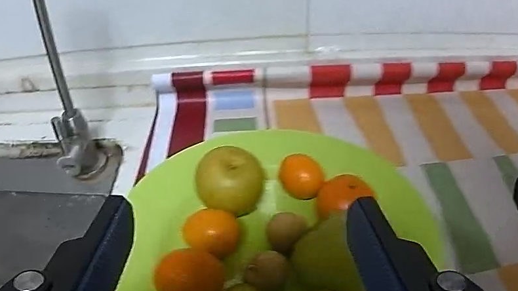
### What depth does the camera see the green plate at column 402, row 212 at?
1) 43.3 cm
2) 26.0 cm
2

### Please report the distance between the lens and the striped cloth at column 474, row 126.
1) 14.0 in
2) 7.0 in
1

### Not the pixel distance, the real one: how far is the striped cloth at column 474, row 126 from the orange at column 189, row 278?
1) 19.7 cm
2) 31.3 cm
2

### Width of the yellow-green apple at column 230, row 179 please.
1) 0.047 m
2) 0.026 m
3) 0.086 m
1

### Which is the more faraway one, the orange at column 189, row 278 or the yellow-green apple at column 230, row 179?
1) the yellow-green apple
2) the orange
1

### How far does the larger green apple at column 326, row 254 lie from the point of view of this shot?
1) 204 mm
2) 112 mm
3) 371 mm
1

